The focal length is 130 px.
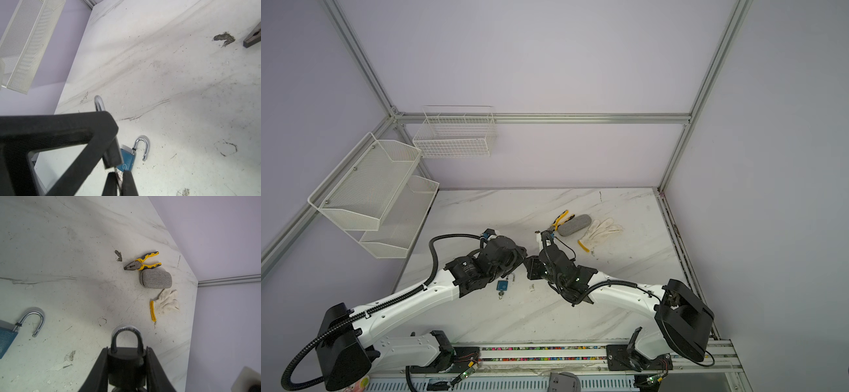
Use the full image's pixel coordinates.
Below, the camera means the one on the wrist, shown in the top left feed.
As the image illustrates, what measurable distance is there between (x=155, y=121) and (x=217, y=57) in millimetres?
147

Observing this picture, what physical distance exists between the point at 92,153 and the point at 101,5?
0.663 metres

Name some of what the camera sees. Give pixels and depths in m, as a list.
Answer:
- key [117, 179]: 0.082 m

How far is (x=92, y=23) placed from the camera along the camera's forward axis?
57.4 cm

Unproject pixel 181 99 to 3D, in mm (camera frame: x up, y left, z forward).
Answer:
(-3, -91, 252)

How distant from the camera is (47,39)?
1.329 ft

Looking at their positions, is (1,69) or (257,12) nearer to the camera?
(1,69)

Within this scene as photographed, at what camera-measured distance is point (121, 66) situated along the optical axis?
0.375 m

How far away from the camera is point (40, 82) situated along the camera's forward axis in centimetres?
51.5

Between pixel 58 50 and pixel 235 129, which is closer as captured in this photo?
pixel 235 129

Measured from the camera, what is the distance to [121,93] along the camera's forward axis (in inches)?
13.41

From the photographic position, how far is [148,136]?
263 millimetres

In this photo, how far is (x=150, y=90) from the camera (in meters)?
0.295

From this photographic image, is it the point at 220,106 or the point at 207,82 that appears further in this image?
the point at 207,82

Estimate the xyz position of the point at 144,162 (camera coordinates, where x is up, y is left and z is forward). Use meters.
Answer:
(-0.113, -0.025, 0.250)

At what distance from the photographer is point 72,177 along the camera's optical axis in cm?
6.0

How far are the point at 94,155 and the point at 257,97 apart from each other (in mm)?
229

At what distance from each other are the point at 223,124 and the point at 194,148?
53 millimetres
